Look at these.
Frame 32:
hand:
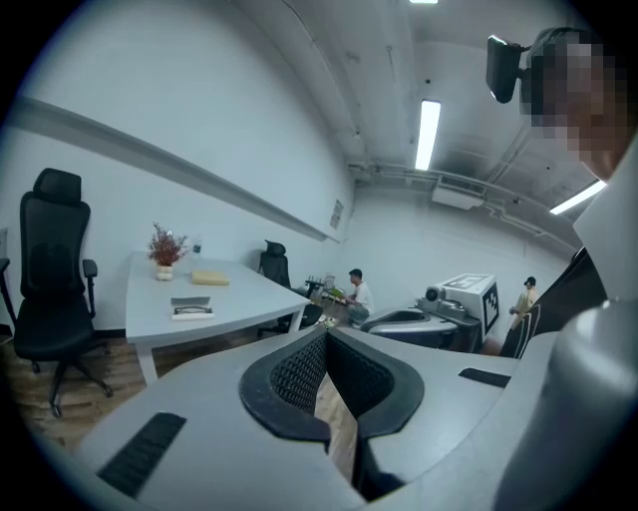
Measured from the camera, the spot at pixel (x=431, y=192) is 279 cm away.
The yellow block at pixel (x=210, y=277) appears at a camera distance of 77 cm.
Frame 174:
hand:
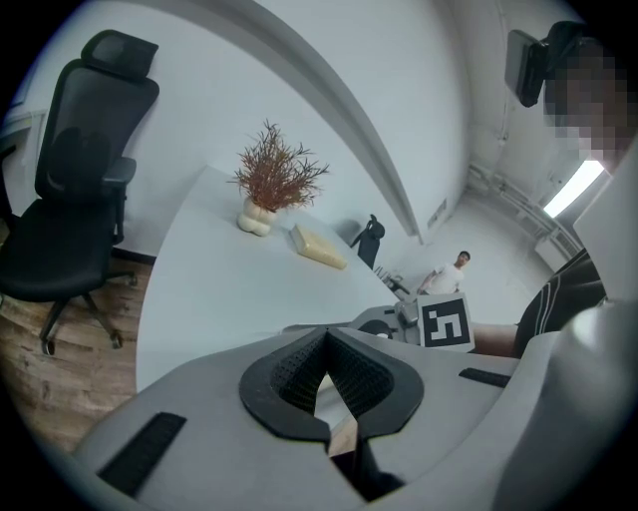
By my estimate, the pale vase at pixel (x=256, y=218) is 37 cm from the camera.
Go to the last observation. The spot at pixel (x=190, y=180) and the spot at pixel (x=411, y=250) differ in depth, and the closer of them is the spot at pixel (x=190, y=180).
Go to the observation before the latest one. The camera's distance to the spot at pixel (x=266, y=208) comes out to 172 cm.
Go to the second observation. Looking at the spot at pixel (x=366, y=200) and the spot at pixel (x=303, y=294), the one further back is the spot at pixel (x=366, y=200).
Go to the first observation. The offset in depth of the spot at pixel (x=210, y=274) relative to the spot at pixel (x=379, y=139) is -126 cm.
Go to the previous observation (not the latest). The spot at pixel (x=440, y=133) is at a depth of 147 cm.
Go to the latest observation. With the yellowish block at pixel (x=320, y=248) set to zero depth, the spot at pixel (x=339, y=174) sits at 52 cm.
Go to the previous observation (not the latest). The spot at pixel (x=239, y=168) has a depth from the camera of 116 cm.
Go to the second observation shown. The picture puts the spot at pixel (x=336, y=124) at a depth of 78 cm.
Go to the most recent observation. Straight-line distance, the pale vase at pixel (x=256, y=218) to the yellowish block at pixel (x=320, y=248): 24 cm.
